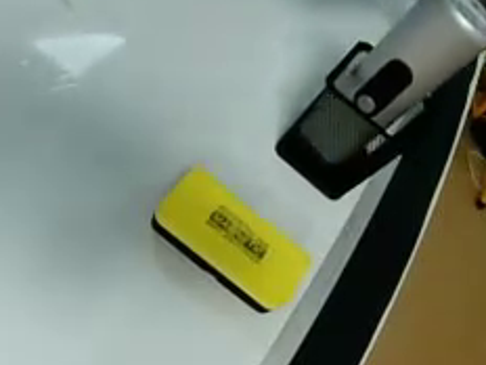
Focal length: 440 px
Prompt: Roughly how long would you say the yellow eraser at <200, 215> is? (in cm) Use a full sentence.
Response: Physically, the yellow eraser at <200, 215> is about 11.1 cm in length.

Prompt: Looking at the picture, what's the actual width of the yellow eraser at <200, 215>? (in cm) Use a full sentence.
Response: The yellow eraser at <200, 215> measures 5.2 cm across.

